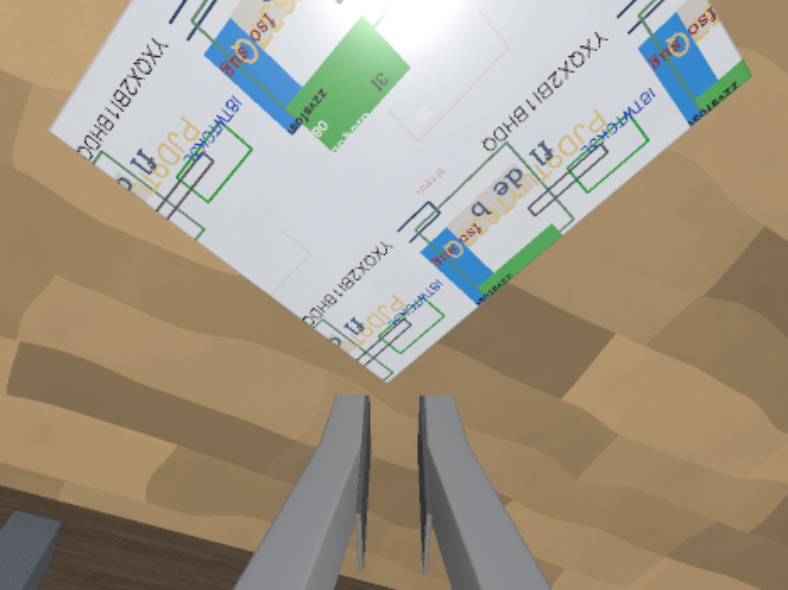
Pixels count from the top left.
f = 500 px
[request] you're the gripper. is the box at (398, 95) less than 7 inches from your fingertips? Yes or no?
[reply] Yes.
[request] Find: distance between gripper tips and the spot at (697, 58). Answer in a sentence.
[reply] The gap from the gripper tips to the spot at (697, 58) is around 5.1 inches.
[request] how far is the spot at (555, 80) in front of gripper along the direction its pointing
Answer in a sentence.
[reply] The fingertips would come level with the spot at (555, 80) after a forward move of 2.2 inches.
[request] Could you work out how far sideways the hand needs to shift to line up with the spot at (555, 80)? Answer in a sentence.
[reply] The left/right gap between the gripper fingers and the spot at (555, 80) measures 1.7 inches right.
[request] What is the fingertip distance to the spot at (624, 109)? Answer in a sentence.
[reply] The spot at (624, 109) is located 4.4 inches from the end effector's fingertips.
